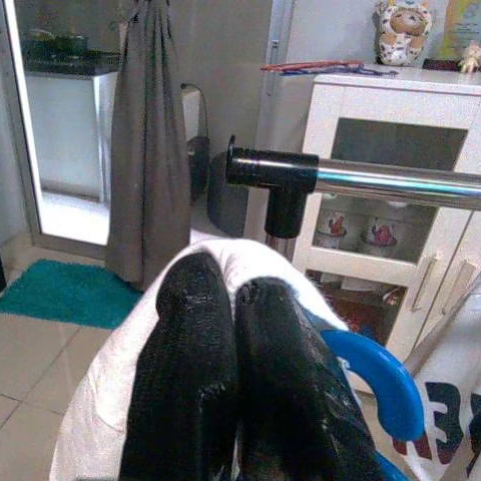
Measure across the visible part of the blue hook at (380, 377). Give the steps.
Physical span: about 2.5 cm
Edges: (351, 332), (419, 436)
Apparent span = sqrt((419 - 351)^2 + (436 - 332)^2) = 124 px
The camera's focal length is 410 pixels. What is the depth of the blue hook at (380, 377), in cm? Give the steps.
Depth = focal length * physical span / apparent span = 410 * 2.5 / 124 = 8.3 cm
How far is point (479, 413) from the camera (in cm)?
39.3
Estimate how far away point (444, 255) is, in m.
0.902
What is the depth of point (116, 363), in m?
0.105
